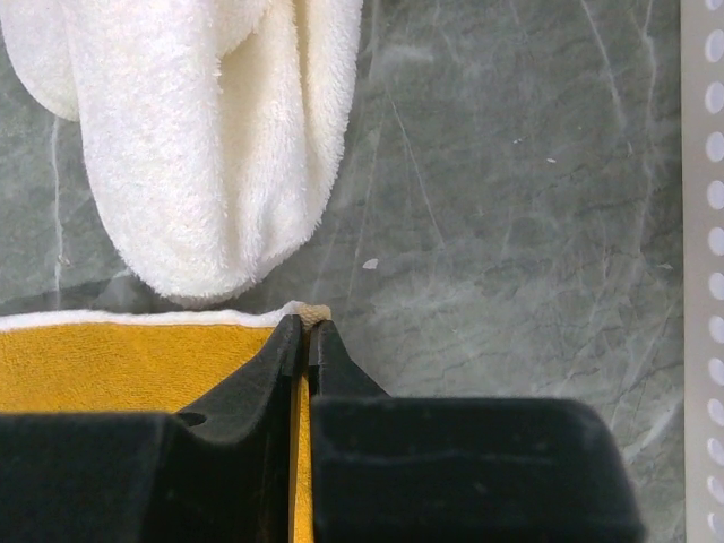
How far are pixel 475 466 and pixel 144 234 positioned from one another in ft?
0.48

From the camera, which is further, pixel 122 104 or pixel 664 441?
pixel 664 441

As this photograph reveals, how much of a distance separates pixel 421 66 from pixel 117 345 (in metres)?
0.16

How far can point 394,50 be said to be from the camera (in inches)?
6.90

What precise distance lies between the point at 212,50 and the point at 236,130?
0.03 meters

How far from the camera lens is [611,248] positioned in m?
0.19

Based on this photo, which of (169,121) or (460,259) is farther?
(460,259)

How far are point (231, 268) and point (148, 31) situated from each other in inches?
2.73

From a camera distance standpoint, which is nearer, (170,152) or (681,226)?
(170,152)

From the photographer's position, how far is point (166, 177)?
13.5cm

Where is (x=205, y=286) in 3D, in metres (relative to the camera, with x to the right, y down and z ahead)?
(-0.051, 0.005, 0.157)

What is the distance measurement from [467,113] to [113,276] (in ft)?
0.50

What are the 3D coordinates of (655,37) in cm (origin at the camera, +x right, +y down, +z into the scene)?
(10.1, -8.0, 17.4)

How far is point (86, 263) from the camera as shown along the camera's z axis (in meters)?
0.19

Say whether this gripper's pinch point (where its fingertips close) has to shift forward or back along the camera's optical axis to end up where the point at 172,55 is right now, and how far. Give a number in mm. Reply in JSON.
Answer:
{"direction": "back", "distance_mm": 31}

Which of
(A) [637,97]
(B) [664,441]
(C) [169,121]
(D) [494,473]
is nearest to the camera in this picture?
(D) [494,473]

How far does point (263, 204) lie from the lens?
15.2 centimetres

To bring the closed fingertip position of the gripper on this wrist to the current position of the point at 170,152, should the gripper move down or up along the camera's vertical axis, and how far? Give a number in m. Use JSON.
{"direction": "up", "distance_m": 0.050}

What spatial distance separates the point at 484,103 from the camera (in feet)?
0.59

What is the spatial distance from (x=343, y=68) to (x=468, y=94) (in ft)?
0.17

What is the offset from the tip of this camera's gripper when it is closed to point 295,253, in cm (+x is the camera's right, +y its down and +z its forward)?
(-1.0, -2.5, 4.1)

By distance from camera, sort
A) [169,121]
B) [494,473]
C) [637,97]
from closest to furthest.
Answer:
[494,473]
[169,121]
[637,97]

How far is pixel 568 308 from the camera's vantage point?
0.19 meters

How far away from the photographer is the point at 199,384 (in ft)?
0.64

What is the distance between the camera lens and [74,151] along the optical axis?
0.18m

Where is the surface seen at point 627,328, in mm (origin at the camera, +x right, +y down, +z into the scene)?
(101, 22, 194)

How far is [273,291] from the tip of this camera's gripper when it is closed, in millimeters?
49
